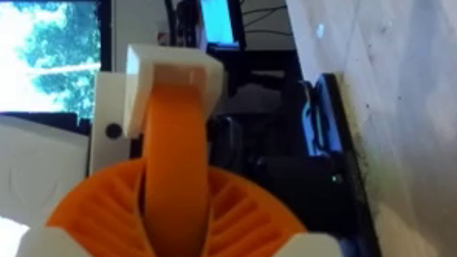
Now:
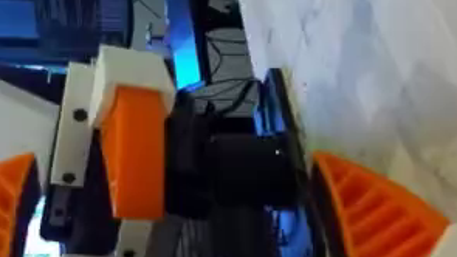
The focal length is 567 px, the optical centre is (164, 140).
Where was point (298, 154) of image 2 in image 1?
[358, 183]
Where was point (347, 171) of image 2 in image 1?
on the gripper
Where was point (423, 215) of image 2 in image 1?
on the gripper
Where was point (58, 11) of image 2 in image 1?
out of view
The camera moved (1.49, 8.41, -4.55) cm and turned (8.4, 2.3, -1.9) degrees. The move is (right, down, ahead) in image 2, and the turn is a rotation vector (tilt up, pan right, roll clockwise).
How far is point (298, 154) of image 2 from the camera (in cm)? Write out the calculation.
Match in image 1: (358, 183)
Lens distortion: small
Without the rotation = (358, 183) rotated by (-8.4, -2.3, 1.9) degrees = (334, 273)
Disparity in y = 273 - 154 = 119 px
Pixels from centre = 273 - 140 = 133 px
Depth = (focal length · move down - pixels from centre · move ahead) / disparity = (567 · 8.41 - 133 · (-4.55)) / 119 = (4768.47 - (-605.15)) / 119 = 5373.62 / 119 = 45.2 cm
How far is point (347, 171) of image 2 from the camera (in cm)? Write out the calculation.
Match in image 1: it moves with the camera, so can't triangulate
Estimated depth ≈ 15.5 cm
